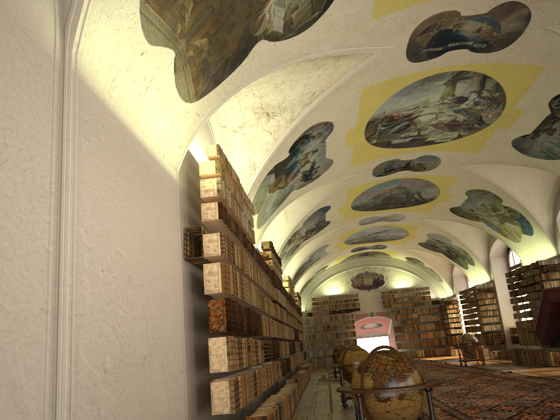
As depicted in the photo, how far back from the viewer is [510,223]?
20555 mm

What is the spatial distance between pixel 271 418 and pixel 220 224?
121 inches

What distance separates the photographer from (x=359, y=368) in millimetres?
5895

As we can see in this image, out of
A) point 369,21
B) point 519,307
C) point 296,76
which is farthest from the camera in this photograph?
point 519,307

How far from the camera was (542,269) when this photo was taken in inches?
718

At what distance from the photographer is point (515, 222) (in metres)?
20.2

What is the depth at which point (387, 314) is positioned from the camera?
35527mm

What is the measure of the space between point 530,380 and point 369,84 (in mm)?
9326

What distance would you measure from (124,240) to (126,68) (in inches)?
72.7

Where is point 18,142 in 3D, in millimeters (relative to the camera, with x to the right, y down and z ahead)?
(-1858, -480, 3507)

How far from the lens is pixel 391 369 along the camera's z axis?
5632 mm

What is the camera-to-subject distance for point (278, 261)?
18.1 meters

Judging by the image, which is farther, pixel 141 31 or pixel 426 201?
pixel 426 201

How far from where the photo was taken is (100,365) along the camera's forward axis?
4.17 meters

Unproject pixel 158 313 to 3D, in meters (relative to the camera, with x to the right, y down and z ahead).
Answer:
(-1.44, 1.23, 5.79)

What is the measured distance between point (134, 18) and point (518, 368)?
1859 cm

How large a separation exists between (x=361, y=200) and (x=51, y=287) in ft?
60.0

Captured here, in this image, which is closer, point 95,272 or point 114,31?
point 95,272

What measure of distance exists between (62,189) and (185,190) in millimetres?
4142

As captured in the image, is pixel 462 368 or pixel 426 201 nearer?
pixel 462 368

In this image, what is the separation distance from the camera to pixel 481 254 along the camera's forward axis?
26344mm

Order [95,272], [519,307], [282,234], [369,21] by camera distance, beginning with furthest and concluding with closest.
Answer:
1. [519,307]
2. [282,234]
3. [369,21]
4. [95,272]

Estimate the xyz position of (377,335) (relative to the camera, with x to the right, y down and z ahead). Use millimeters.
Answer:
(7536, 9680, 37744)
